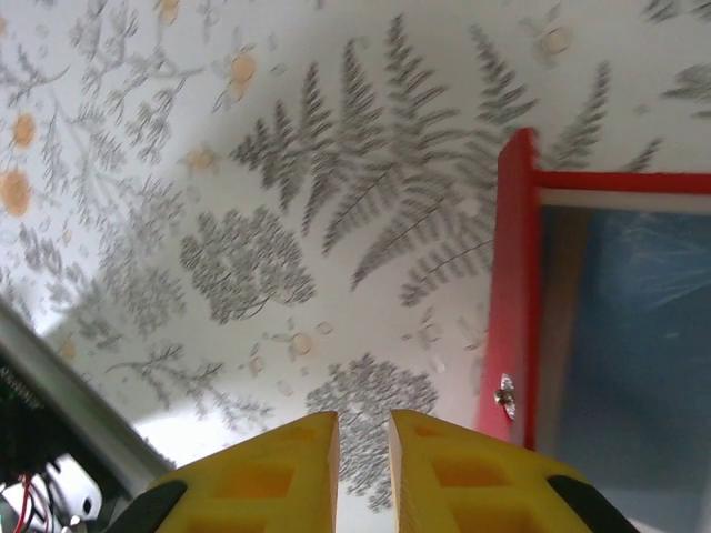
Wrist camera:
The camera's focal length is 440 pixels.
Q1. Using depth, how far is pixel column 572, row 179 from the open card holder at pixel column 521, row 268? Reply in plain English.
A1. The distance separating pixel column 572, row 179 and the open card holder at pixel column 521, row 268 is roughly 3.1cm.

Q2. What is the depth value of the open card holder at pixel column 521, row 268? Reply in plain English.
A2. Measured from the camera, the open card holder at pixel column 521, row 268 is 13.1cm away.

Q3. I want the one farther from the camera, pixel column 353, row 22 or pixel column 107, row 459. Reply in plain English.
A3. As for pixel column 353, row 22 and pixel column 107, row 459, the farther away is pixel column 107, row 459.

Q4. Which is farther away in this picture, pixel column 180, row 385 or pixel column 583, row 200? Reply in plain English.
A4. When pixel column 180, row 385 and pixel column 583, row 200 are compared by camera distance, the farther is pixel column 180, row 385.

